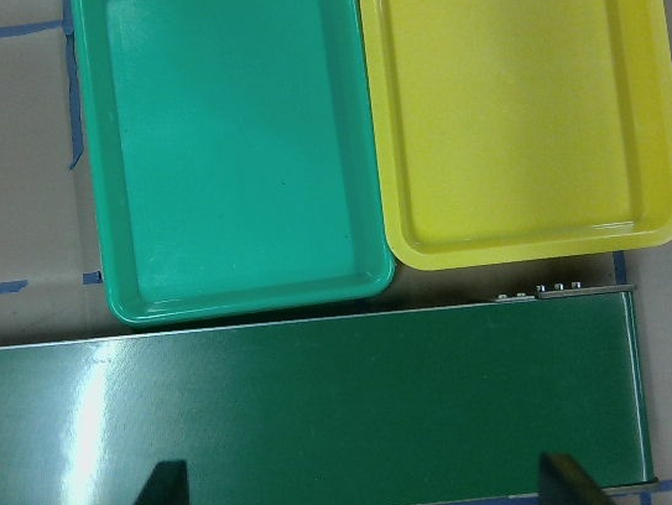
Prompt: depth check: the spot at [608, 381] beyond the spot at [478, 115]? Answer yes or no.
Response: no

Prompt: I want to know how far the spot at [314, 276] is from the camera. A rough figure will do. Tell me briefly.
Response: 52 cm from the camera.

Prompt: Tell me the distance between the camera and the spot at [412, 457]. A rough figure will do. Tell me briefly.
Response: 44 cm from the camera.

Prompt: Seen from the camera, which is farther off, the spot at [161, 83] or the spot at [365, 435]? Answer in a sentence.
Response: I'd go with the spot at [161, 83].

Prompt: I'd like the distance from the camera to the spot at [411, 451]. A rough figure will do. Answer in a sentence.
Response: It's 44 cm away.

